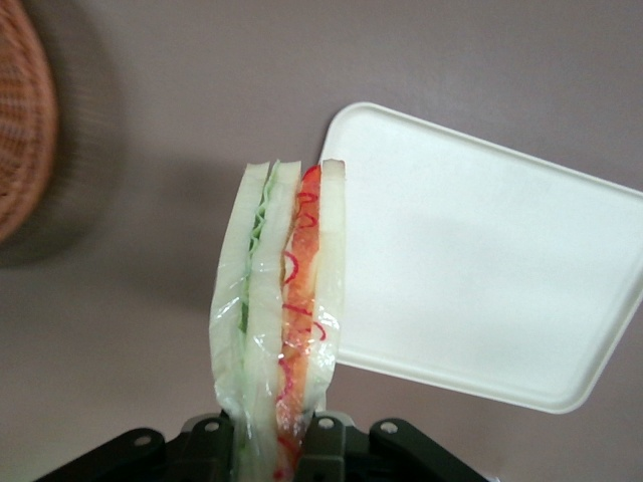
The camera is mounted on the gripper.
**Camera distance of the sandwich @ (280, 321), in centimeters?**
12.6

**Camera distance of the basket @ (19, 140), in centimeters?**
34.8

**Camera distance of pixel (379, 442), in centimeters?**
10.5

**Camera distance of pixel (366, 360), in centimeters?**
43.7

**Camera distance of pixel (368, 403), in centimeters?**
45.4

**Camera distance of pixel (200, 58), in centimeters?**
35.1

